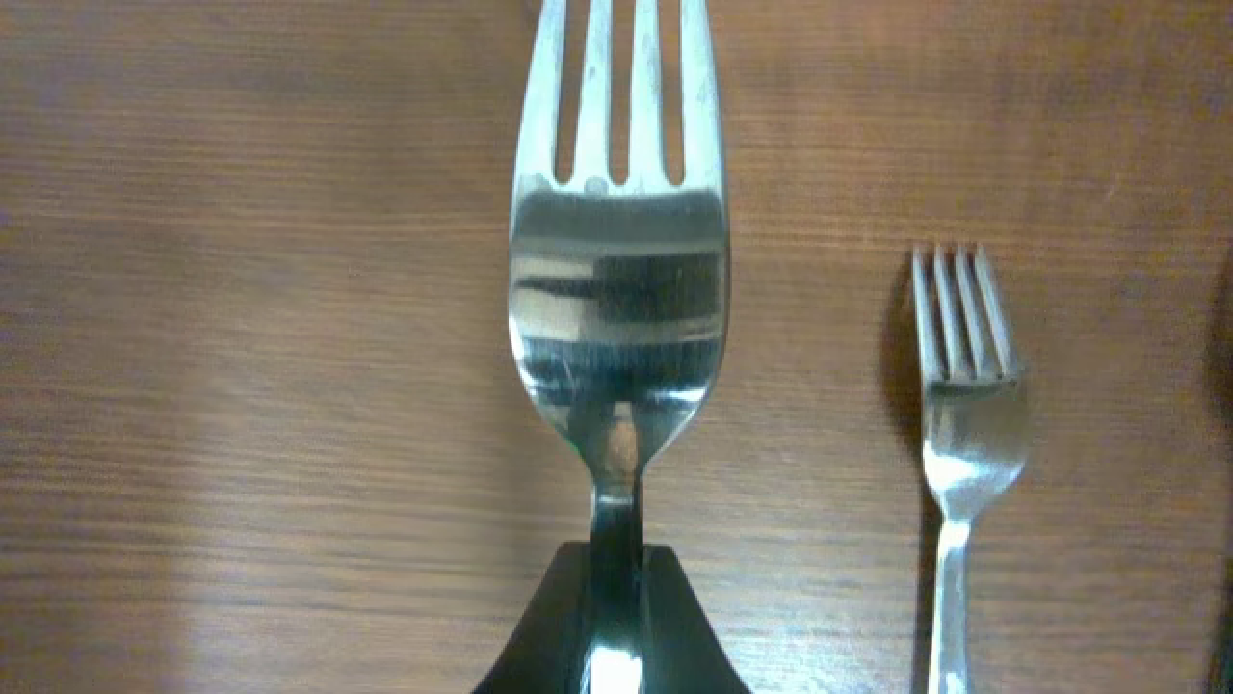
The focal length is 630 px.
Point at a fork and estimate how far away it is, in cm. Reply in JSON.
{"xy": [973, 394], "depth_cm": 15.6}
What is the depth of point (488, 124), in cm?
16.7
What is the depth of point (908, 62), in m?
0.17
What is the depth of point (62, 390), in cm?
16.9
